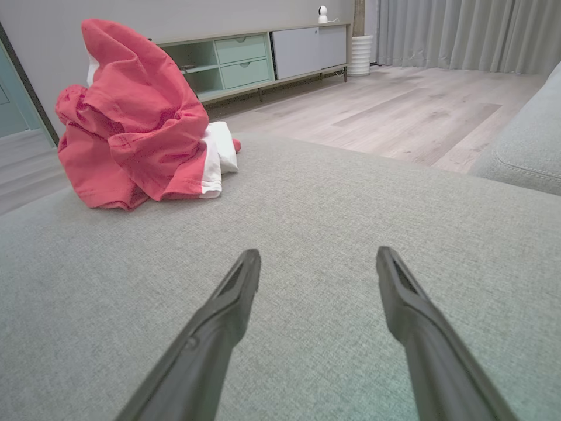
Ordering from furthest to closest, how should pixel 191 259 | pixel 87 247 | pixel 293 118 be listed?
pixel 293 118
pixel 87 247
pixel 191 259

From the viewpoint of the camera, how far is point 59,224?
319 millimetres

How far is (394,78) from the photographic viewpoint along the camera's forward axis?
9.254 feet

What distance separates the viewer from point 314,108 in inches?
83.83

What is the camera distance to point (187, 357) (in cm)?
6.5

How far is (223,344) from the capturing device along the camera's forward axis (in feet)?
0.241

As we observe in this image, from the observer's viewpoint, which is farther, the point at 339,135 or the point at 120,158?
the point at 339,135

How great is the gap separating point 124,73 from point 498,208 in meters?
0.397

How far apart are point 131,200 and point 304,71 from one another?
2.475 m

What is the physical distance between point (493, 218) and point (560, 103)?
570 mm

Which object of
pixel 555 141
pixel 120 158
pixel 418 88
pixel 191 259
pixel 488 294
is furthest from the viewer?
pixel 418 88

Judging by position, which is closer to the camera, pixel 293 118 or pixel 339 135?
pixel 339 135

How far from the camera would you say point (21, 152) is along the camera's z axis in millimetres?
2005

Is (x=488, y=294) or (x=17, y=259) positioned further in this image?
(x=17, y=259)

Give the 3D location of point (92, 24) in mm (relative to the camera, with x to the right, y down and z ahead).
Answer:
(-205, -203, 346)

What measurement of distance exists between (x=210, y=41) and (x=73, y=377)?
2121mm

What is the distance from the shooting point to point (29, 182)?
155.0 centimetres

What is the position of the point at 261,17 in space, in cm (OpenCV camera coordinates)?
(-14.5, -153.8, 243.9)

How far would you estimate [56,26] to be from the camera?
1.693 metres

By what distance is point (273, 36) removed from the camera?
85.44 inches

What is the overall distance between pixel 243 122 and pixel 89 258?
6.071 ft

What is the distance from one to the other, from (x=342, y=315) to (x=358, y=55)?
333.9 centimetres

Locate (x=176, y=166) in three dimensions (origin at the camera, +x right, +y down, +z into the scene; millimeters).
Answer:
(-107, -44, 316)
